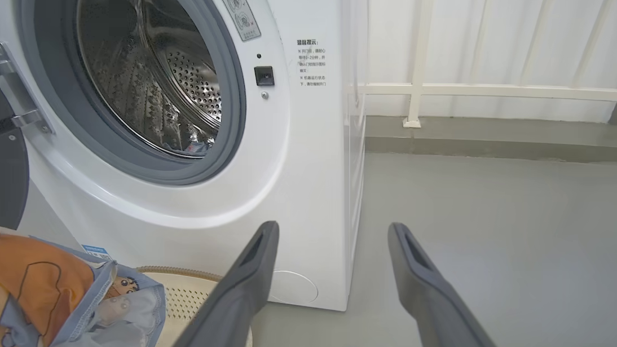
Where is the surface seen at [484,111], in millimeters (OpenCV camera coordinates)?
(709, -251, 1071)

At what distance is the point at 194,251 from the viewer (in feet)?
1.67

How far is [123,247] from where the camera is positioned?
556mm

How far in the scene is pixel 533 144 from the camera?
35.65 inches

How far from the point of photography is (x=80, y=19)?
430mm

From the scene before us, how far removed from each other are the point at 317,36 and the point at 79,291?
337 millimetres

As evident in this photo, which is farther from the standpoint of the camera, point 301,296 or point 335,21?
point 301,296

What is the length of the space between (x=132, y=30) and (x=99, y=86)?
0.14 m

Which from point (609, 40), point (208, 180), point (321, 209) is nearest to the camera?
point (321, 209)

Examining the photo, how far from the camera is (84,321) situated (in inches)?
10.12

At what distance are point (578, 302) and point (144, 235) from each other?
0.85 metres

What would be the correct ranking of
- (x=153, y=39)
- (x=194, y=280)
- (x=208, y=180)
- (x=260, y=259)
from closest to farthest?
1. (x=260, y=259)
2. (x=208, y=180)
3. (x=194, y=280)
4. (x=153, y=39)

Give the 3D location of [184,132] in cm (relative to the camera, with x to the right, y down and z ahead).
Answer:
(-25.1, -8.3, 57.4)

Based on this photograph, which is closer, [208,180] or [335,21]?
[335,21]

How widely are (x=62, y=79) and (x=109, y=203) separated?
20.9 centimetres

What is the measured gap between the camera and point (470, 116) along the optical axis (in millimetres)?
1103

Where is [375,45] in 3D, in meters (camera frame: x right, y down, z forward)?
(0.234, -0.447, 0.961)

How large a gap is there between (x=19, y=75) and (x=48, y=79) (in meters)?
0.05

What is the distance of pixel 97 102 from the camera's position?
47.8 cm

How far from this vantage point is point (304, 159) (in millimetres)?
351

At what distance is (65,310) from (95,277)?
3.8 cm

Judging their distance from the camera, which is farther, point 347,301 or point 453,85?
point 453,85

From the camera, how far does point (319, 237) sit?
418 mm
